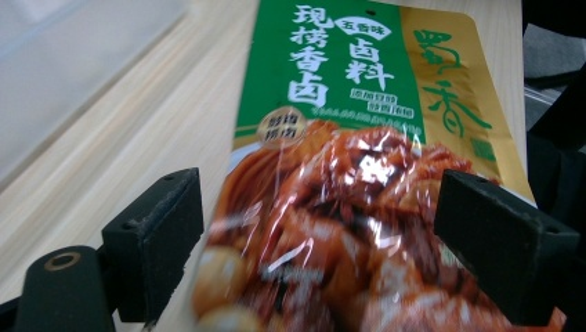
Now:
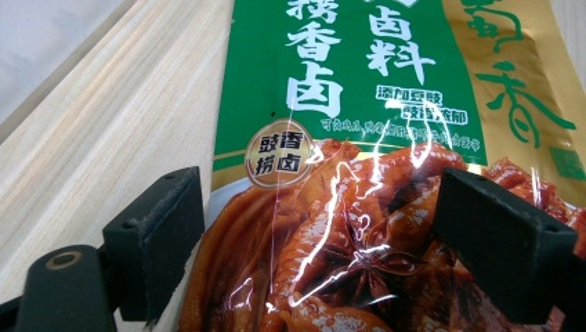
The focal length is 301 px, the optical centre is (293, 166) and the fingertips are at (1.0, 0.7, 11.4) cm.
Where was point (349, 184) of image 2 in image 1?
[329, 146]
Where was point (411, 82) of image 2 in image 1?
[375, 88]
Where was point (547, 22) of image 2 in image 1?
[479, 58]
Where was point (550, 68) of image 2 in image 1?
[477, 88]
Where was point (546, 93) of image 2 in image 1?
[472, 103]
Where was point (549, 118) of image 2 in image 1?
[473, 119]
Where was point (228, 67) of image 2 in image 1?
[248, 71]
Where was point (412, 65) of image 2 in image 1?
[377, 78]
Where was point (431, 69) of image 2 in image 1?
[391, 81]
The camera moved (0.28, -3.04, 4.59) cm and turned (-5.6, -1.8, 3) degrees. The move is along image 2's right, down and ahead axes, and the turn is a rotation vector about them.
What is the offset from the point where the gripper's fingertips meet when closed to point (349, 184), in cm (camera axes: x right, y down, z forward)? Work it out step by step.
In image 1: (329, 146)
Lens distortion: small
Corrected for the turn = (329, 146) rotated by (5.6, 1.8, -3) degrees = (337, 114)
Parallax in y = 114 - 184 = -70 px
Pixels from centre = 114 - 166 = -52 px
Depth = (focal length * move down - pixels from centre * move ahead) / parallax = (301 * (-3.04) - (-52) * 4.59) / (-70) = (-915.04 - (-238.68)) / (-70) = -676.36 / (-70) = 9.7 cm
Right of the camera = (x - centre x) * depth / focal length = (349 - 293) * 9.7 / 301 = 1.8 cm
Down from the camera = (y - centre y) * depth / focal length = (184 - 166) * 9.7 / 301 = 0.6 cm
From the fingertips = (right, down, depth) - fingertips = (1.8, 0.6, 9.7) - (1.0, 0.7, 11.4) = (0.8, -0.1, -1.7) cm
Is that point where the fingertips would close? yes
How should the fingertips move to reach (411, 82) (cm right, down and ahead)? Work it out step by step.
In image 1: (375, 88)
Lens distortion: small
Corrected for the turn = (375, 88) rotated by (5.6, 1.8, -3) degrees = (383, 50)
Parallax in y = 50 - 82 = -32 px
Pixels from centre = 50 - 166 = -116 px
Depth = (focal length * move down - pixels from centre * move ahead) / parallax = (301 * (-3.04) - (-116) * 4.59) / (-32) = (-915.04 - (-532.44)) / (-32) = -382.6 / (-32) = 12.0 cm
Right of the camera = (x - centre x) * depth / focal length = (411 - 293) * 12.0 / 301 = 4.7 cm
Down from the camera = (y - centre y) * depth / focal length = (82 - 166) * 12.0 / 301 = -3.3 cm
From the fingertips = (right, down, depth) - fingertips = (4.7, -3.3, 12.0) - (1.0, 0.7, 11.4) = (3.7, -4.0, 0.6) cm
Is that point where the fingertips would close? no
